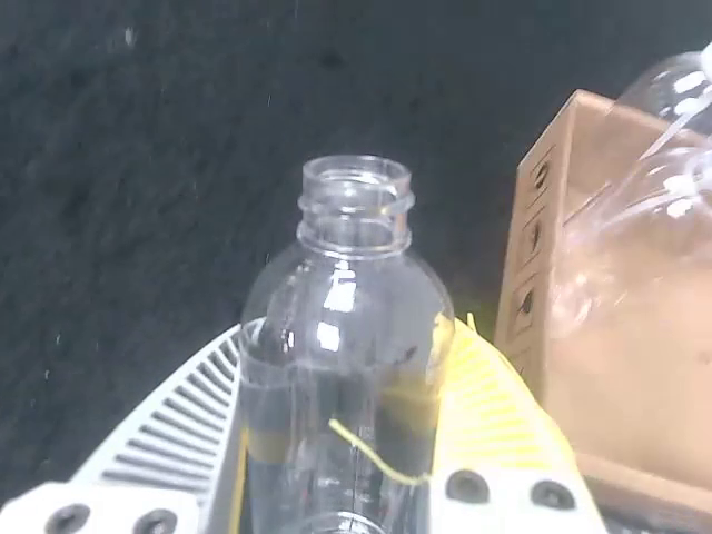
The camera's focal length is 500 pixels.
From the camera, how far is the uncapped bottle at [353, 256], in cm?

9.5 centimetres

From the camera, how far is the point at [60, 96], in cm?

27.0 centimetres

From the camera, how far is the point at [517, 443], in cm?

8.9 centimetres

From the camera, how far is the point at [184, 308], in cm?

22.5 centimetres

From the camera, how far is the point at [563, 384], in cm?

23.0 centimetres

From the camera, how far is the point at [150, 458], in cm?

8.6 centimetres

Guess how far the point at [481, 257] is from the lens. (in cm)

25.9 centimetres

